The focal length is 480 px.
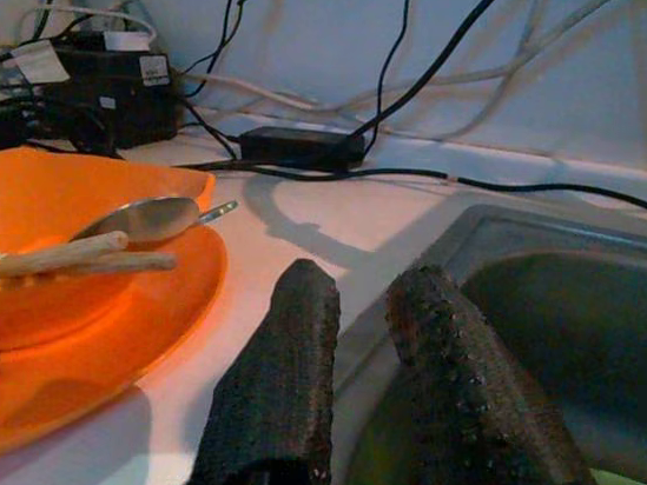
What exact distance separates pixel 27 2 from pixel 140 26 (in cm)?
15.9

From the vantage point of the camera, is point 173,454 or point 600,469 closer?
point 173,454

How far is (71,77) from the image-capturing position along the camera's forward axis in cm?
54.7

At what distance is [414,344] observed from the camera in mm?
85

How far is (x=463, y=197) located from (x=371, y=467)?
0.967 ft

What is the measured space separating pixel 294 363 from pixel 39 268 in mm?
120

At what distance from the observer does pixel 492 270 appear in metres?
0.32

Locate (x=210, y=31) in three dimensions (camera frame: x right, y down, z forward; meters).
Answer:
(-0.135, -0.253, 0.572)

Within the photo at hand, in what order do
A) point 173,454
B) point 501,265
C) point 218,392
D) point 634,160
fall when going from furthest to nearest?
point 634,160
point 501,265
point 173,454
point 218,392

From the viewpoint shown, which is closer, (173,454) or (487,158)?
(173,454)

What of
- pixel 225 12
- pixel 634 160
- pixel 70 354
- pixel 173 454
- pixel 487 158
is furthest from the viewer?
pixel 225 12

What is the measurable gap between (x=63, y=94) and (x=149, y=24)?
154 mm

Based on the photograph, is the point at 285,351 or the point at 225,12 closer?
the point at 285,351

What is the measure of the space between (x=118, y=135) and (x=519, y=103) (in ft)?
1.41

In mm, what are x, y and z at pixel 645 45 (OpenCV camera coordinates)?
(237, -145, 343)

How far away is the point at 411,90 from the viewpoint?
399 millimetres

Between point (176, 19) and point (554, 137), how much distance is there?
1.535 feet

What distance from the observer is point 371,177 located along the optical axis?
47.9cm

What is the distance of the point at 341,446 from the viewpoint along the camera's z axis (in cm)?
18.0

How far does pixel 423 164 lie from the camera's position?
472 mm

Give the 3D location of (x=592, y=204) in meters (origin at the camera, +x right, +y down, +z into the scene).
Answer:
(0.233, -0.033, 0.403)

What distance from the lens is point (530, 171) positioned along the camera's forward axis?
0.42 metres

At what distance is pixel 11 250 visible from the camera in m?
0.28
